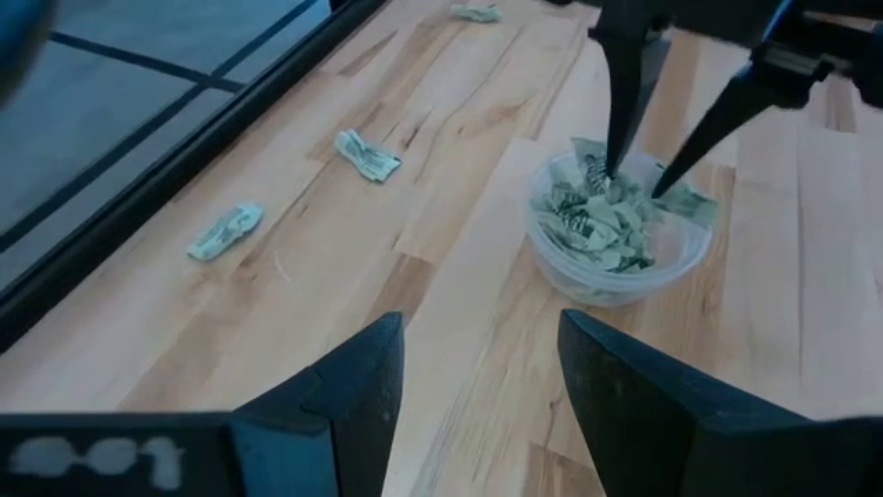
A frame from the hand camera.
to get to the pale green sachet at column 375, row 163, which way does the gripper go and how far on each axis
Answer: left: 6.7 centimetres; up: 0.0 centimetres; forward: 26.8 centimetres
